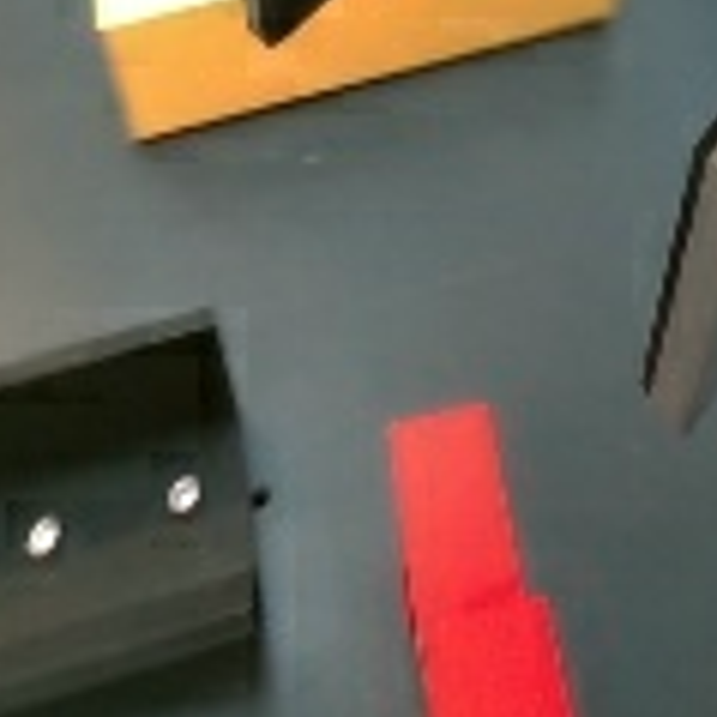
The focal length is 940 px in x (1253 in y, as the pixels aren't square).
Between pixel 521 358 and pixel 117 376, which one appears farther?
pixel 521 358

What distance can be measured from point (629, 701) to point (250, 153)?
241 mm

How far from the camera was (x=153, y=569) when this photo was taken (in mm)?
337

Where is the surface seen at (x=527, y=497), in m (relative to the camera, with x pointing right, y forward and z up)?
(0.062, 0.343, -0.038)

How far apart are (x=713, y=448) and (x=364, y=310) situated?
143mm

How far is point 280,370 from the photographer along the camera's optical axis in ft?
1.234

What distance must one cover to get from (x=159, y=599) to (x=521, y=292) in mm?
167

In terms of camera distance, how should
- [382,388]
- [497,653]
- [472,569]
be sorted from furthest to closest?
1. [382,388]
2. [472,569]
3. [497,653]

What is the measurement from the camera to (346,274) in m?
0.395

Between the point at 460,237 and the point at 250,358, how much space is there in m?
0.096

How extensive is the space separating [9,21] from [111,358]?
21.9 cm

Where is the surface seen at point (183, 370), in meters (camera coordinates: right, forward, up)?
(-0.062, 0.340, -0.003)

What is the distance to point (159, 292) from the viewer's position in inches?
15.69

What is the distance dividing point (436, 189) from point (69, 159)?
0.551ft

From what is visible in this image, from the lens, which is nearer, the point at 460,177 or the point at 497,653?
the point at 497,653

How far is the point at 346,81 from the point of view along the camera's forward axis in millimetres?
437

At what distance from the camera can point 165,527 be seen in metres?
0.343

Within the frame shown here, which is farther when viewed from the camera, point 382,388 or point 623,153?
point 623,153

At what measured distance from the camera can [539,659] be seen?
8.39 inches

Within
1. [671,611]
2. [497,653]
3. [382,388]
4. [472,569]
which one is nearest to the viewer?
[497,653]

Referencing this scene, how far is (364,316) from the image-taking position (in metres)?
0.385

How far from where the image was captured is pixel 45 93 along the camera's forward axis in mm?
457

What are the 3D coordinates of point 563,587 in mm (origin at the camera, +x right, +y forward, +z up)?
(72, 326, -60)
